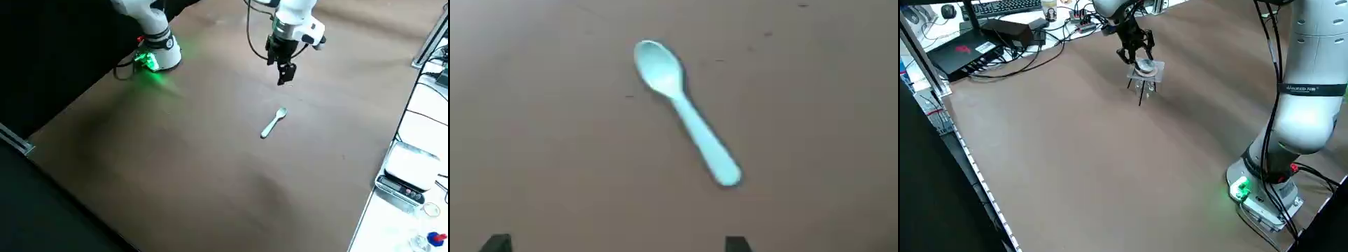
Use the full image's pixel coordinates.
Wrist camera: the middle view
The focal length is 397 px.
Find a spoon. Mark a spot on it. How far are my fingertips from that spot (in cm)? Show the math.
Where the fingertips would meet: pixel (621, 243), depth ≈ 15.6 cm
Spoon: pixel (684, 112), depth ≈ 35.9 cm
Forward = object depth - fingertip depth = 35.9 - 15.6 = 20.3 cm
Right of the fingertips ≈ 4.6 cm
Down from the fingertips ≈ -4.7 cm
Total distance = √(forward² + right² + down²) = √(20.3² + 4.6² + (-4.7)²) = 21.3 cm
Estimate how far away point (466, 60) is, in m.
0.381
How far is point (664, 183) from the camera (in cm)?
38.1
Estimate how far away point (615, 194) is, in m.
0.390
